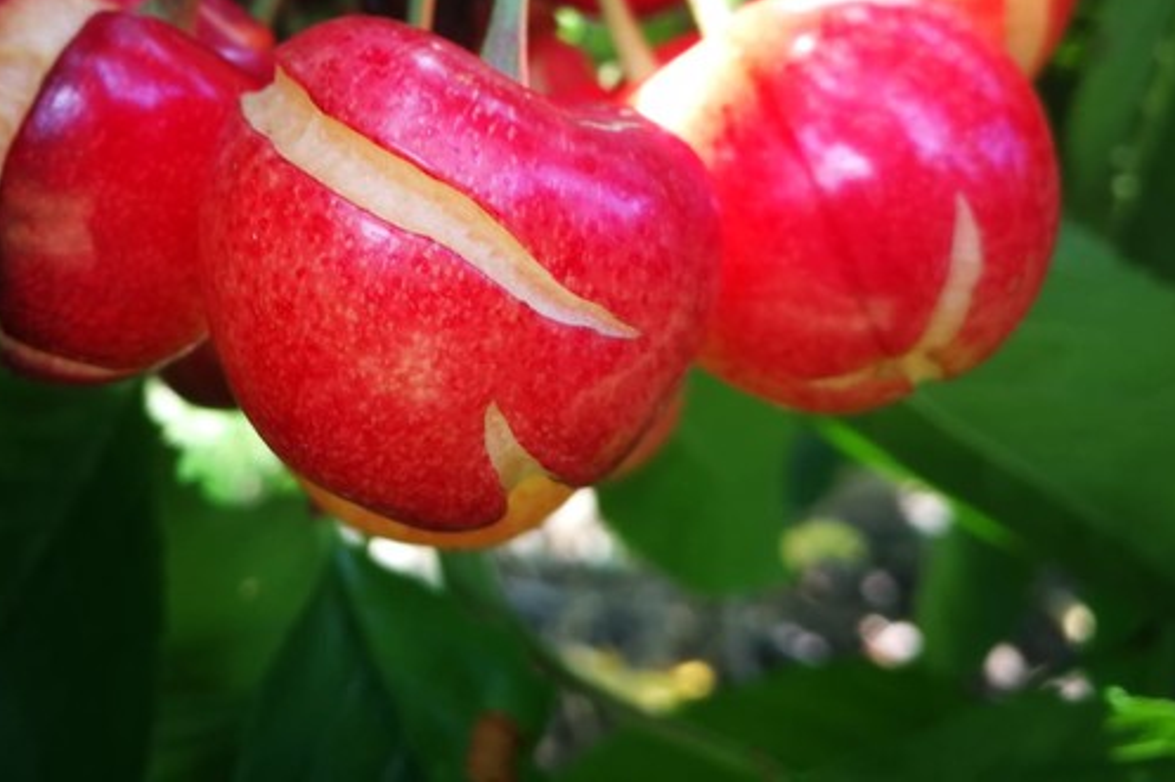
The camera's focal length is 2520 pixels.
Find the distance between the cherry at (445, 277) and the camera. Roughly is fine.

116 mm

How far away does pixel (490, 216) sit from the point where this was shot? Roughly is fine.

117 mm

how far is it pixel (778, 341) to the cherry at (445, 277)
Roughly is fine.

24 mm

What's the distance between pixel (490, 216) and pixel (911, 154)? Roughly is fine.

25 mm

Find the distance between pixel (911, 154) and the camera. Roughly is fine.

128 mm

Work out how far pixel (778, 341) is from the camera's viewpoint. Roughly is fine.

132 mm

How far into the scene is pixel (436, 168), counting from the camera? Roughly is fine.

117 mm

